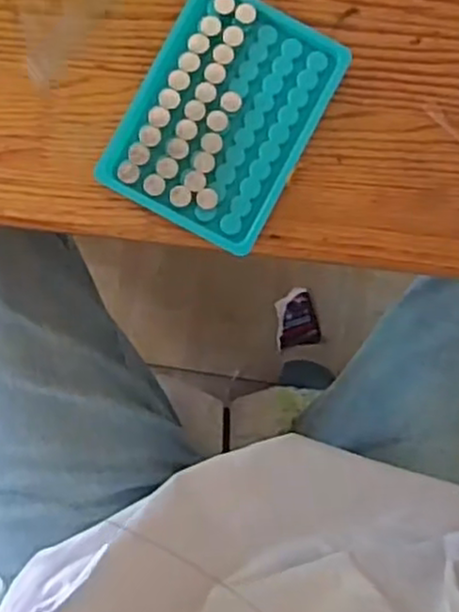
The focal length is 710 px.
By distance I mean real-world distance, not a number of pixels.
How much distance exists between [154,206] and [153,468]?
222 millimetres

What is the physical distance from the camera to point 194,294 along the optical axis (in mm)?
926

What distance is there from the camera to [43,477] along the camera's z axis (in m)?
0.484

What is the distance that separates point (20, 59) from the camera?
1.283ft

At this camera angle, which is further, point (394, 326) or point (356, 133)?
point (394, 326)

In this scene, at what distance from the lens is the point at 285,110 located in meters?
0.392

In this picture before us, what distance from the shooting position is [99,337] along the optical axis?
0.517 m

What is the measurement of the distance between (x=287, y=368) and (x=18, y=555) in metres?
0.486

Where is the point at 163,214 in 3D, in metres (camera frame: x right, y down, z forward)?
(-0.036, -0.050, 0.387)

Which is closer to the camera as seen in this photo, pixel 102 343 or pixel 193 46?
pixel 193 46

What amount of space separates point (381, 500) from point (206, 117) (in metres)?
0.300

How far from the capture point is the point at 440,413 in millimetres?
557

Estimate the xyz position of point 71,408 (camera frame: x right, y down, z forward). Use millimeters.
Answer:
(-107, 70, 485)

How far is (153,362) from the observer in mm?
933

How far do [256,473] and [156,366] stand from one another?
0.473 m

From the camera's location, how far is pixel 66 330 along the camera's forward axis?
489 millimetres

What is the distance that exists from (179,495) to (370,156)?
9.20 inches

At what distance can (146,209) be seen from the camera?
1.269 feet

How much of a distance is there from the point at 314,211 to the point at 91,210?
4.89 inches

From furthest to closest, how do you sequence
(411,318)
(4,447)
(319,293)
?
(319,293) → (411,318) → (4,447)

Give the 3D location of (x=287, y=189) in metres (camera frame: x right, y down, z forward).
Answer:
(0.032, -0.065, 0.394)

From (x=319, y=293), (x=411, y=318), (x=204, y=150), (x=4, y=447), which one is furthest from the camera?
(x=319, y=293)

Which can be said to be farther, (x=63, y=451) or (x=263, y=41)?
(x=63, y=451)
